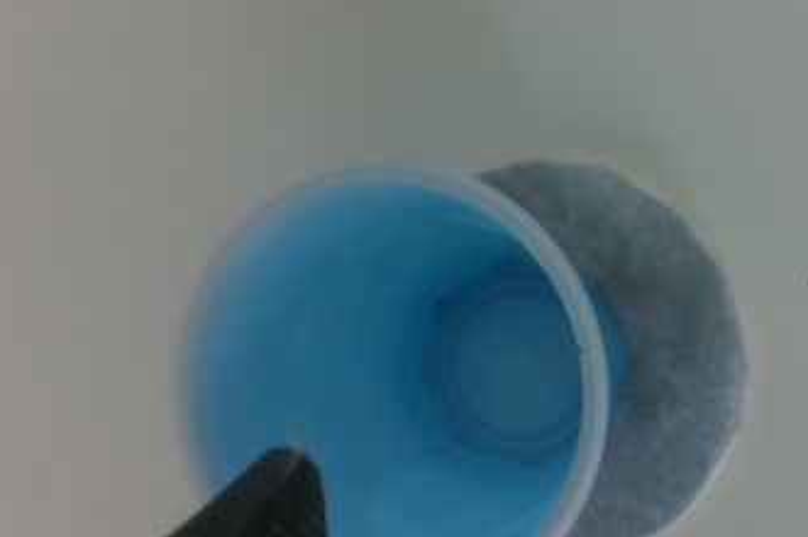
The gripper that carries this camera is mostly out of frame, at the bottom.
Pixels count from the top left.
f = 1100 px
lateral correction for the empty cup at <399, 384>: left: 3.9 centimetres
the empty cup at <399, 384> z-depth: 24.9 centimetres
